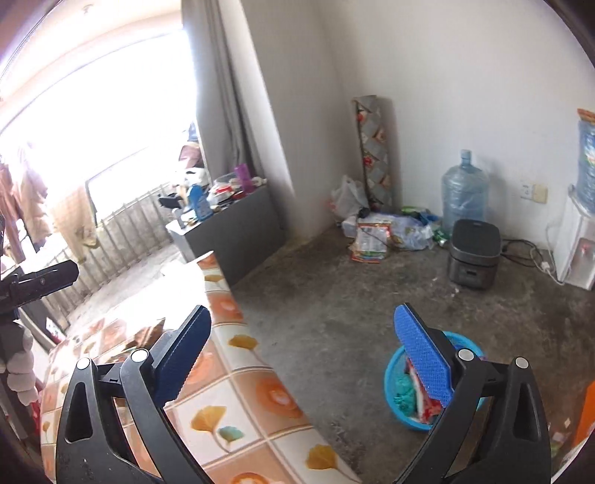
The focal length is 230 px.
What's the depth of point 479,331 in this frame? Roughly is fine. 22in
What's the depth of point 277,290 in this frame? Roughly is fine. 41in
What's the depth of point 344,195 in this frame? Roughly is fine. 51in
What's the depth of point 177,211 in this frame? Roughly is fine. 39in
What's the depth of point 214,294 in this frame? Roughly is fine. 15in
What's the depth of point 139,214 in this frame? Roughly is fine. 70in
